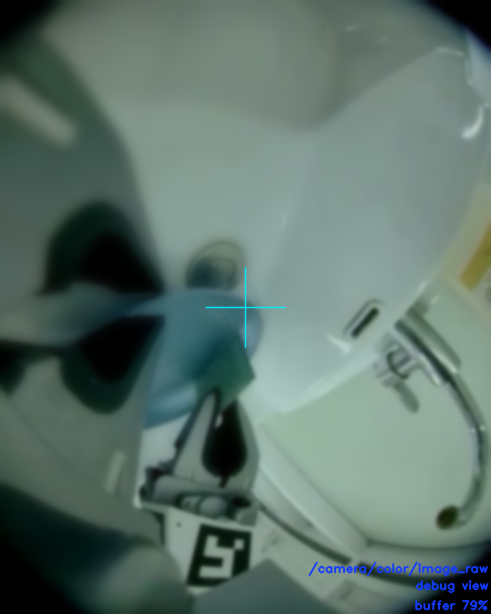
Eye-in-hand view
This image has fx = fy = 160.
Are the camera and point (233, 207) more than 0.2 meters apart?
Nope
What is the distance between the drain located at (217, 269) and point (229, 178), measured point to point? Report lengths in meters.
0.071 meters
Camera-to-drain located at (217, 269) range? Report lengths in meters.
0.128 meters
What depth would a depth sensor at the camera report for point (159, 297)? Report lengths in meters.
0.100 meters
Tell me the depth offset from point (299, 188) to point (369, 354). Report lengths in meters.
0.090 meters
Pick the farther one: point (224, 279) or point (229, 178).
Point (224, 279)
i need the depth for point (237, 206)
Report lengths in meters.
0.103 meters
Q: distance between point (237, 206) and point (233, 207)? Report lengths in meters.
0.004 meters
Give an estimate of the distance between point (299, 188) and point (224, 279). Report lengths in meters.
0.104 meters
